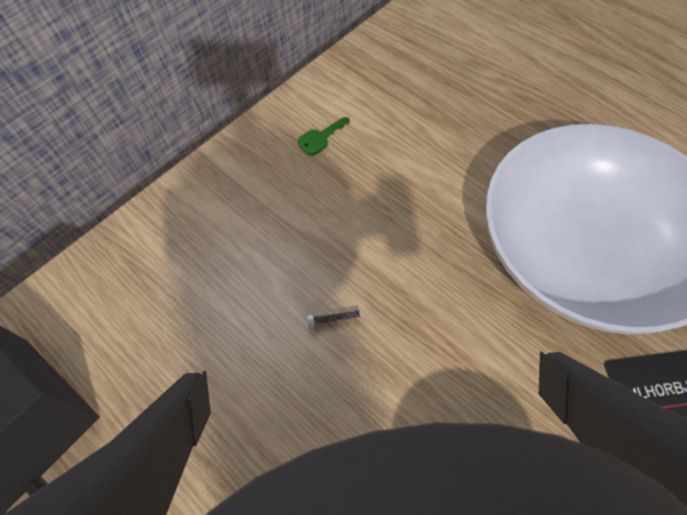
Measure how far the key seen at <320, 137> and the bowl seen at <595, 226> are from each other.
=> 8.5 in
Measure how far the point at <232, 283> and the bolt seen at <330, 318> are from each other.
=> 3.0 in
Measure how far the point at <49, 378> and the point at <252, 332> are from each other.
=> 4.7 in
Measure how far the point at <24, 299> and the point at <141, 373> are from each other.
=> 4.2 in
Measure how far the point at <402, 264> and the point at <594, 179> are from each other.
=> 6.1 in
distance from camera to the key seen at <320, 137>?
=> 16.1 in
